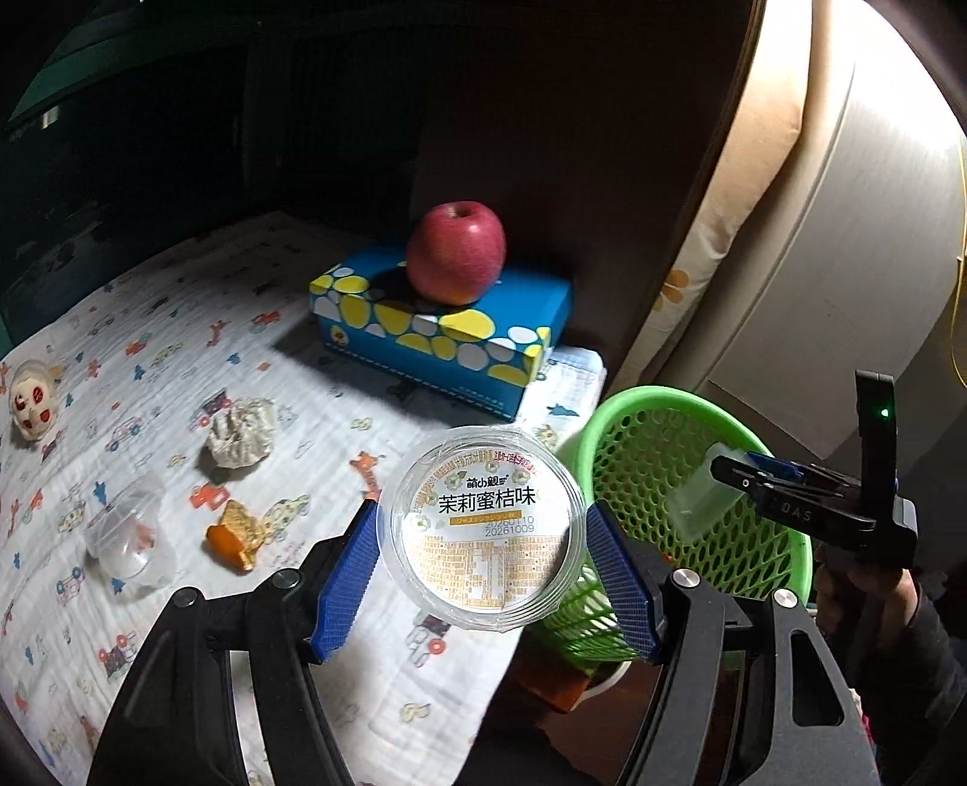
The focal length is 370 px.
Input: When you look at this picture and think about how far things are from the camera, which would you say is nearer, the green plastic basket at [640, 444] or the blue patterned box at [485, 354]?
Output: The blue patterned box.
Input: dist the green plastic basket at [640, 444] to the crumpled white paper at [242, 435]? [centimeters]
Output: Approx. 38.0 cm.
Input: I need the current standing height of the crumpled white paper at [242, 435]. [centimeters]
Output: Approx. 5.3 cm.
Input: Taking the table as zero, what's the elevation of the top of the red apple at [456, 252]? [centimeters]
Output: Approx. 15.9 cm.
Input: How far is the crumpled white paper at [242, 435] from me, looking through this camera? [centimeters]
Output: Approx. 23.5 cm.
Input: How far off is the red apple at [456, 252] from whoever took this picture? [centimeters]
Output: Approx. 26.3 cm.
